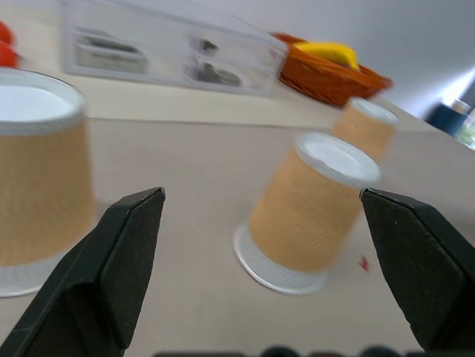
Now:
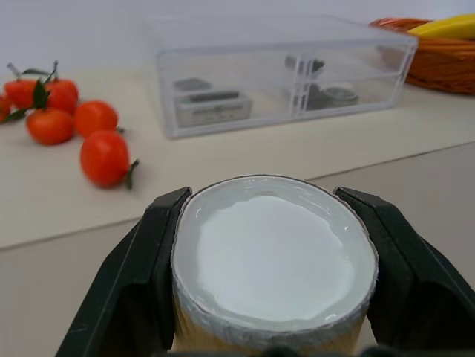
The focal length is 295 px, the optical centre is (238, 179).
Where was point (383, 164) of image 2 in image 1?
[240, 126]
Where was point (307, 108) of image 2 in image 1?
[197, 79]
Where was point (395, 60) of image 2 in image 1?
[271, 59]
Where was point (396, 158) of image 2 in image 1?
[252, 125]
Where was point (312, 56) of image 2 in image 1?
[203, 35]
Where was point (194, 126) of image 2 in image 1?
[91, 67]
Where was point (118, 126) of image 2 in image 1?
[13, 52]
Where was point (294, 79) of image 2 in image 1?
[186, 50]
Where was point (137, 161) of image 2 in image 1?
hidden
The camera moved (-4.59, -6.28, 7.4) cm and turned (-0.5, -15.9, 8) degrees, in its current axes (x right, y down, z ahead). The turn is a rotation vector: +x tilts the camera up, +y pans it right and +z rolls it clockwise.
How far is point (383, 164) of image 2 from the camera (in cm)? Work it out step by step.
In image 1: (240, 126)
Lens distortion: small
Without the rotation = (240, 126) rotated by (0.5, 15.9, -8) degrees = (316, 116)
Disparity in x = 316 - 383 = -67 px
Pixels from centre = 316 - 238 = 78 px
Depth = (focal length * move right - pixels from centre * move ahead) / disparity = (295 * (-4.59) - 78 * 7.4) / (-67) = (-1354.05 - 577.2) / (-67) = -1931.25 / (-67) = 28.8 cm
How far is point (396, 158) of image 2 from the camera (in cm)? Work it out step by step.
In image 1: (252, 125)
Lens distortion: small
Without the rotation = (252, 125) rotated by (0.5, 15.9, -8) degrees = (329, 112)
Disparity in x = 329 - 396 = -67 px
Pixels from centre = 329 - 238 = 91 px
Depth = (focal length * move right - pixels from centre * move ahead) / disparity = (295 * (-4.59) - 91 * 7.4) / (-67) = (-1354.05 - 673.4) / (-67) = -2027.45 / (-67) = 30.3 cm
